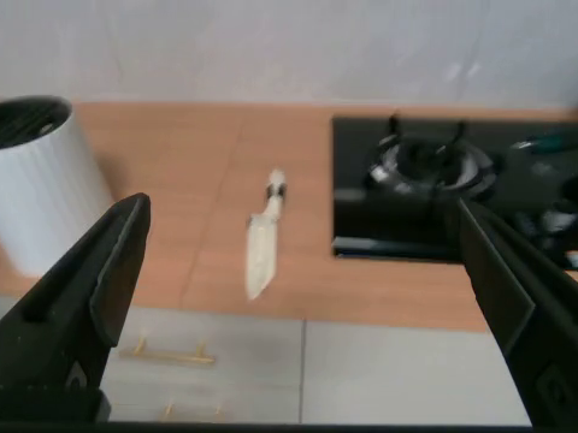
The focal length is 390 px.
Query: Estimate the camera's range to point (216, 277).
Result: 51.9 cm
Query: Estimate the camera's range to the knife at pixel (264, 235).
Result: 56.3 cm
Query: Estimate the camera's range to point (403, 237).
Result: 57.2 cm
Query: Estimate the camera's range to point (418, 155).
Result: 69.3 cm
Query: Estimate the camera's range to point (29, 161).
Result: 42.1 cm
Query: Estimate the camera's range to point (502, 122).
Result: 82.2 cm
Query: How far is point (9, 274) from me, looking through this camera?
Result: 52.4 cm
